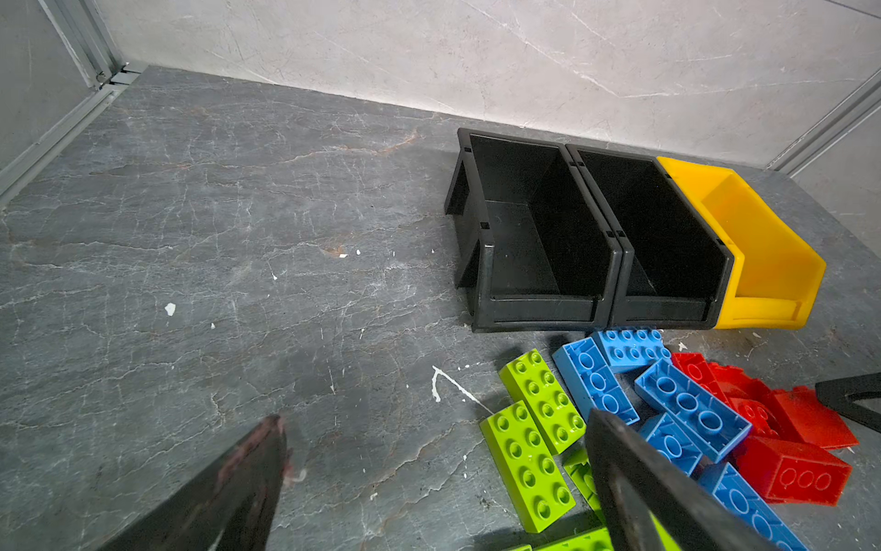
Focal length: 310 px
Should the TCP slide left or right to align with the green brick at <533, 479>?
It's right for the green brick at <533, 479>.
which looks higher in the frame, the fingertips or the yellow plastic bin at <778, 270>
The yellow plastic bin at <778, 270> is higher in the frame.
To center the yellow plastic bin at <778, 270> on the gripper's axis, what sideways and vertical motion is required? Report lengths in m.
The sideways and vertical offset from the gripper's axis to the yellow plastic bin at <778, 270> is 0.372 m to the right and 0.069 m down.
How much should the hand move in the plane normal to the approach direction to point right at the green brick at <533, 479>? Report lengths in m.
In the gripper's own frame, pointing the fingers straight at the green brick at <533, 479> calls for a shift of 0.061 m to the right and 0.115 m down.
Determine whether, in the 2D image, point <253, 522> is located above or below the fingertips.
Point <253, 522> appears below the fingertips in the 2D image.
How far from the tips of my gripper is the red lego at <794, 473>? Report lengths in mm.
Looks like 305 mm.
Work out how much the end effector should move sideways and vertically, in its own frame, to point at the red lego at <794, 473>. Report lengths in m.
In the end effector's frame, pointing the fingers straight at the red lego at <794, 473> calls for a shift of 0.260 m to the right and 0.142 m down.
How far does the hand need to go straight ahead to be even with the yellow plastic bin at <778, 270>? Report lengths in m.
That'd be 0.230 m.
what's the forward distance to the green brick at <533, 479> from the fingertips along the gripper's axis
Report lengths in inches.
2.2 in more.
